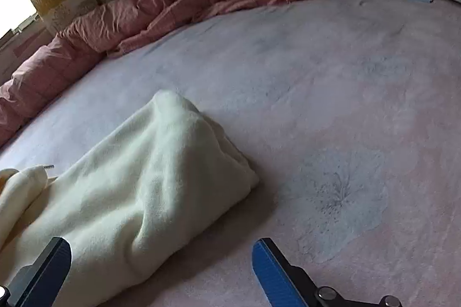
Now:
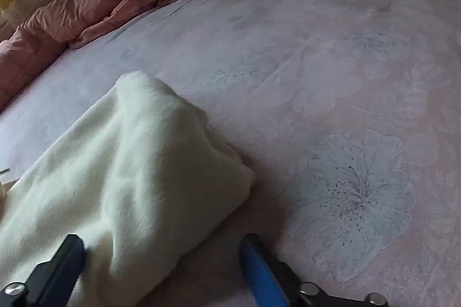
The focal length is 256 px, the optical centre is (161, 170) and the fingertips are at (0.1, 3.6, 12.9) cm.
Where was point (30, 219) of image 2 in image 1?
[75, 202]
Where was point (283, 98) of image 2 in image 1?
[290, 117]
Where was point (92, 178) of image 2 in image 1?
[131, 173]
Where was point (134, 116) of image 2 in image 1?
[166, 126]
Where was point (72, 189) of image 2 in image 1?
[114, 181]
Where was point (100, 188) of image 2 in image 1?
[137, 180]
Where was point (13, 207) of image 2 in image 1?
[60, 193]
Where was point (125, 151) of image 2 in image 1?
[157, 152]
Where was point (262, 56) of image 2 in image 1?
[277, 79]
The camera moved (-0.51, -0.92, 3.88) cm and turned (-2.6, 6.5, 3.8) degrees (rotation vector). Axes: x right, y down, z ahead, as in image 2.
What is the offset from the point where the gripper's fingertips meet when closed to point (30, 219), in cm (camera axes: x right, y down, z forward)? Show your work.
In image 1: (75, 202)
Lens distortion: too large to triangulate
Depth by eye ≈ 15.8 cm
Right of the camera ≈ -9.1 cm
Down from the camera ≈ 3.4 cm
Offset = (right, down, depth) − fingertips = (-9.1, 3.4, 15.8) − (0.1, 3.6, 12.9) = (-9.2, -0.2, 2.9) cm
Would the fingertips close on that exact spot? no
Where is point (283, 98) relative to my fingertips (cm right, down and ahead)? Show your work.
In image 1: (290, 117)
Lens distortion: large, but it mostly cancels out here
Without the rotation = (290, 117) rotated by (2.6, -6.5, -3.8) degrees = (253, 100)
Disparity in x = 253 − 283 = -30 px
Pixels from centre = 253 − 161 = 92 px
Depth = (focal length × move right − pixels from centre × move ahead) / disparity = (256 × (-0.51) − 92 × 3.88) / (-30) = (-130.56 − 356.96) / (-30) = -487.52 / (-30) = 16.3 cm
Right of the camera ≈ 8.7 cm
Down from the camera ≈ -5.1 cm
Offset = (right, down, depth) − fingertips = (8.7, -5.1, 16.3) − (0.1, 3.6, 12.9) = (8.6, -8.7, 3.4) cm
Would the fingertips close on that exact spot? no
